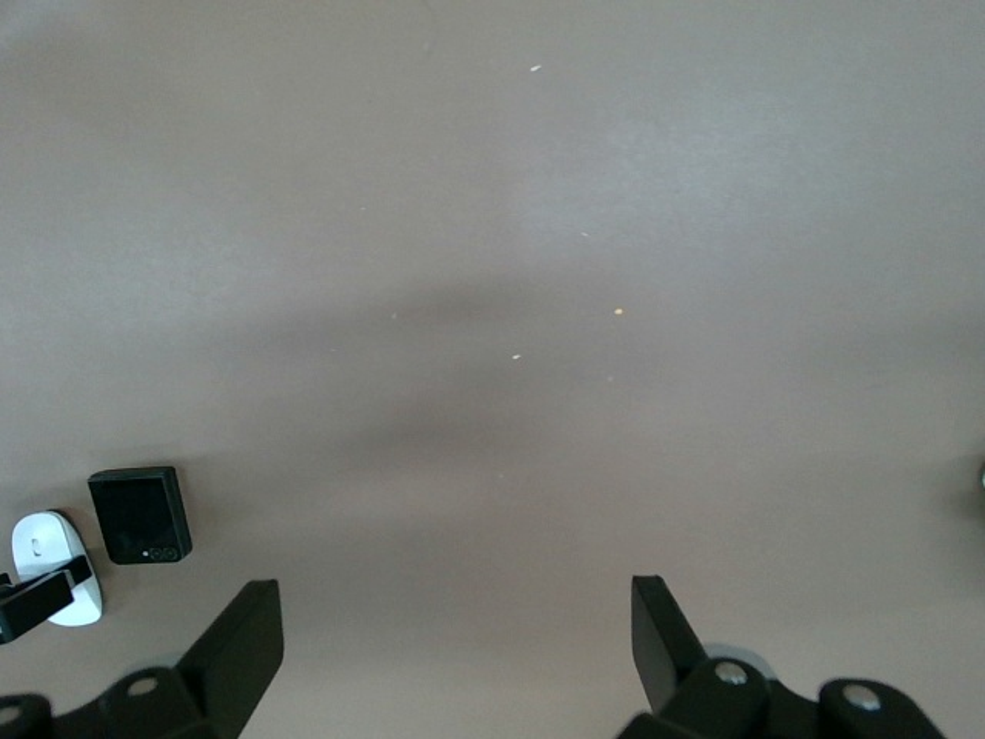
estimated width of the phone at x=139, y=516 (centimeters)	7
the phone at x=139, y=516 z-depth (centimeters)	50
